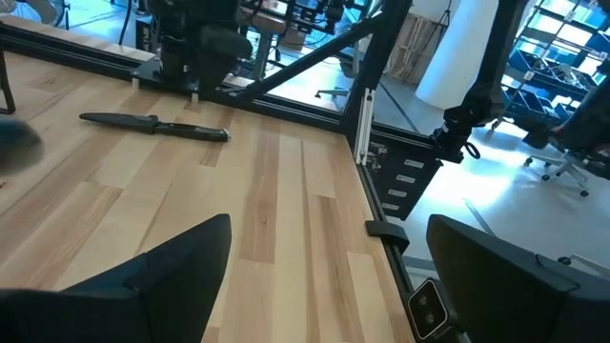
* **lens-to-point (196, 171) distance:** 411 mm
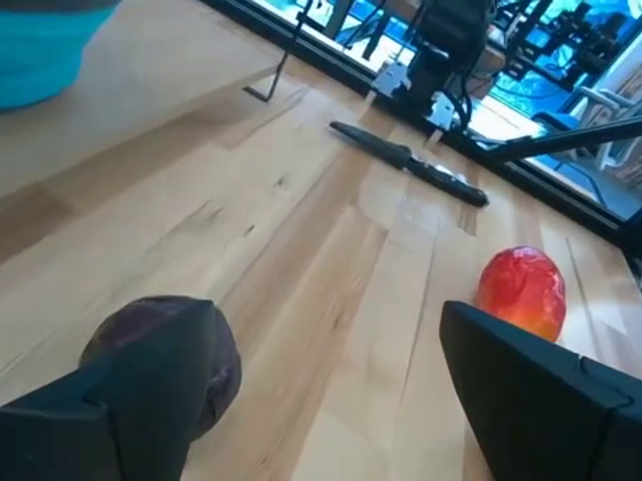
* **lens-to-point (641, 52) distance:** 3263 mm
